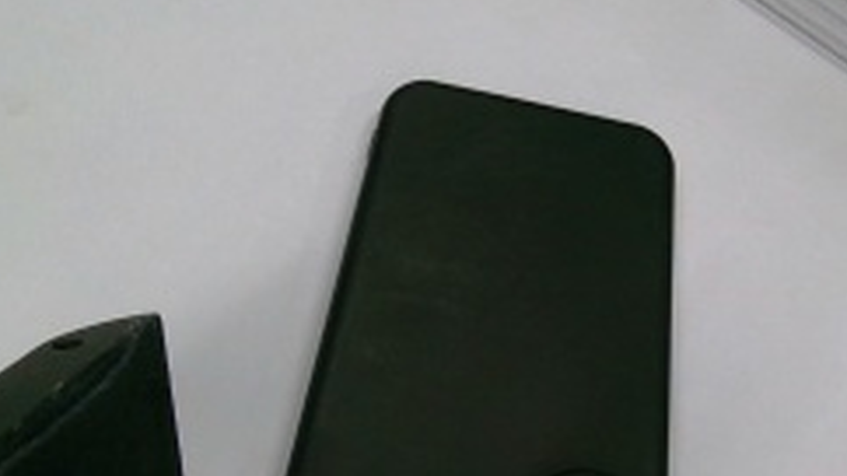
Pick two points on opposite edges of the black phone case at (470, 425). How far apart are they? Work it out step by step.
True size ≈ 7.7 cm
Endpoints: (301, 422), (665, 429)
Size in pixels = √((665 − 301)² + (429 − 422)²) = 364 px
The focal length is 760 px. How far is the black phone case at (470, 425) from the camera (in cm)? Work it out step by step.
Distance from the camera = focal length × true size / size in pixels = 760 × 7.7 / 364 = 16.1 cm
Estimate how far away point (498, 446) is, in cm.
15.8
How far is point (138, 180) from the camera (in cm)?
18.4
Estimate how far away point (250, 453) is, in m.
0.160
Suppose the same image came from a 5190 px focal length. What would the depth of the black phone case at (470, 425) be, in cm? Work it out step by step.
Distance from the camera = focal length × true size / size in pixels = 5190 × 7.7 / 364 = 109.8 cm
